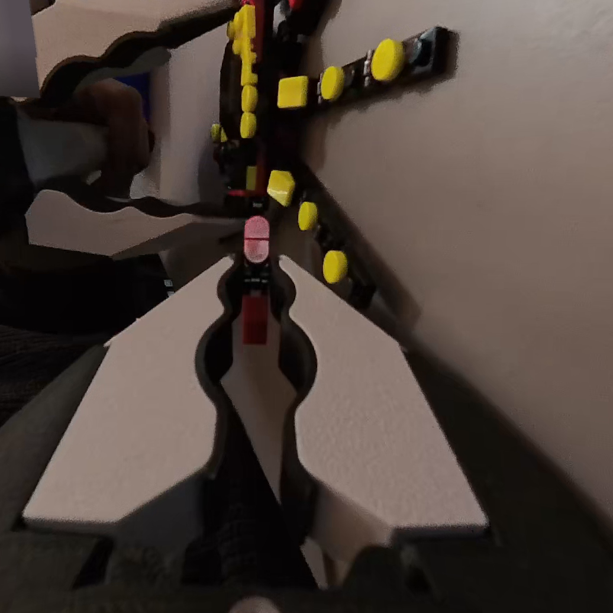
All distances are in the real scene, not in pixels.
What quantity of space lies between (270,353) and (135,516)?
13.1 cm

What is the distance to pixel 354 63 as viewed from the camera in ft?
0.392

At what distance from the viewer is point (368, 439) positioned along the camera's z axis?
0.077m

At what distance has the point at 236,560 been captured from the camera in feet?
0.657

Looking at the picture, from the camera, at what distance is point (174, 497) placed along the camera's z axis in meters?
0.066

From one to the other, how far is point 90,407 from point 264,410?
129mm

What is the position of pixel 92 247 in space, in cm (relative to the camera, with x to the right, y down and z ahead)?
(-9.1, -2.4, 18.9)

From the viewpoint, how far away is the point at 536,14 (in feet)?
0.261

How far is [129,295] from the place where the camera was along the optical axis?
40.6 cm

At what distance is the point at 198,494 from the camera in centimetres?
6.9

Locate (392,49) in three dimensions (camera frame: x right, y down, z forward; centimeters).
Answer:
(1.7, -5.4, 10.3)

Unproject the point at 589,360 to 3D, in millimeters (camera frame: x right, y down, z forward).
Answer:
(40, 8, 75)

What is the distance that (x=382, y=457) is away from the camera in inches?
2.94

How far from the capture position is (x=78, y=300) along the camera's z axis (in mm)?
375
